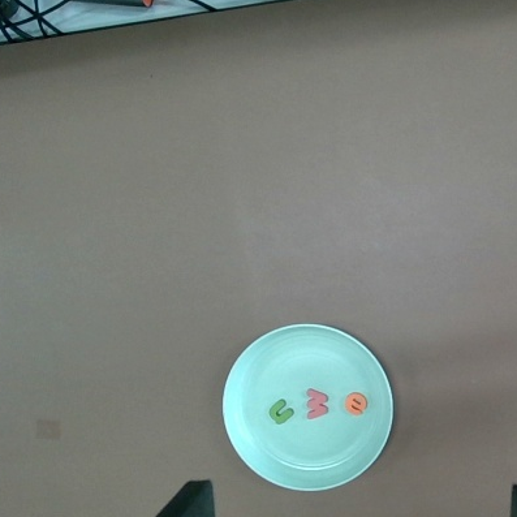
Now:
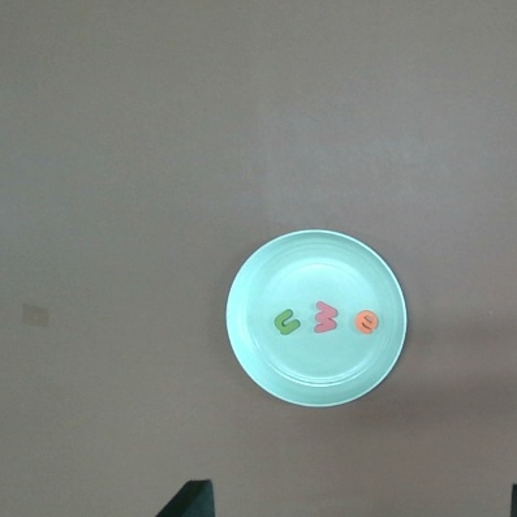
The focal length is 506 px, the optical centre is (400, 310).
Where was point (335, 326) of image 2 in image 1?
[326, 410]
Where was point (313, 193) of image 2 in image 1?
[293, 289]
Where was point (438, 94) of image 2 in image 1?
[398, 186]
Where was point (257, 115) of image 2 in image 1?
[235, 224]
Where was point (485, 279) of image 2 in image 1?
[463, 350]
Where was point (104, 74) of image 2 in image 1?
[96, 205]
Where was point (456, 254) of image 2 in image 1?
[433, 330]
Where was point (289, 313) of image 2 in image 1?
[282, 402]
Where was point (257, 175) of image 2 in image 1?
[240, 278]
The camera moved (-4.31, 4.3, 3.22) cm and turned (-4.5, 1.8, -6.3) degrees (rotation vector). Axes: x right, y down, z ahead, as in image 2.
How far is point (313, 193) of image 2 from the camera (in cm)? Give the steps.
In image 1: (293, 289)
Lens distortion: small
With the camera's turn undone = (293, 289) rotated by (4.5, -1.8, 6.3) degrees = (281, 236)
Parallax in y = 236 - 193 = 43 px
Pixels from centre = 236 - 310 = -74 px
Depth = (focal length * move down - pixels from centre * move ahead) / parallax = (506 * 4.3 - (-74) * 3.22) / 43 = (2175.8 - (-238.28)) / 43 = 2414.08 / 43 = 56.1 cm
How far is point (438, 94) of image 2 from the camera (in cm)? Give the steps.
In image 1: (398, 186)
Lens distortion: small
With the camera's turn undone = (398, 186) rotated by (4.5, -1.8, 6.3) degrees = (398, 143)
Parallax in y = 143 - 94 = 49 px
Pixels from centre = 143 - 310 = -167 px
Depth = (focal length * move down - pixels from centre * move ahead) / parallax = (506 * 4.3 - (-167) * 3.22) / 49 = (2175.8 - (-537.74)) / 49 = 2713.54 / 49 = 55.4 cm
